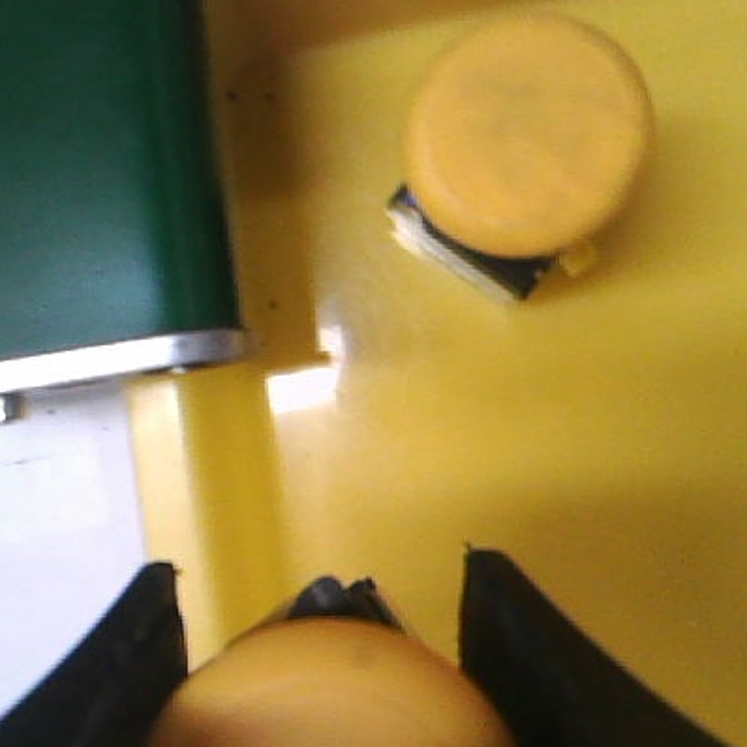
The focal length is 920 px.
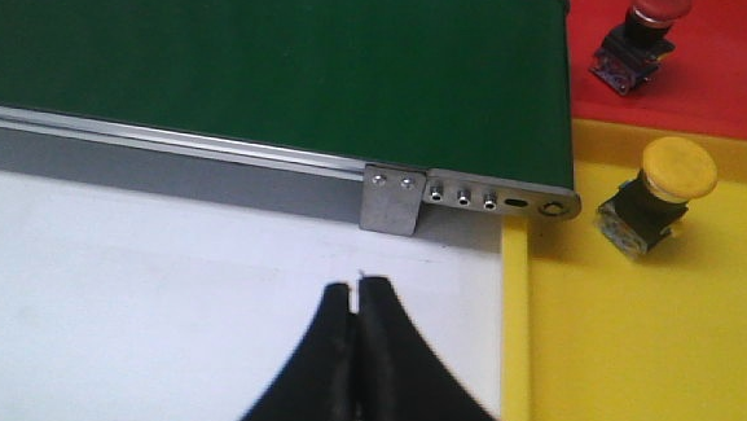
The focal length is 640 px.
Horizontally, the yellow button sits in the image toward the right.
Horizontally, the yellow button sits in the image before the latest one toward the right.
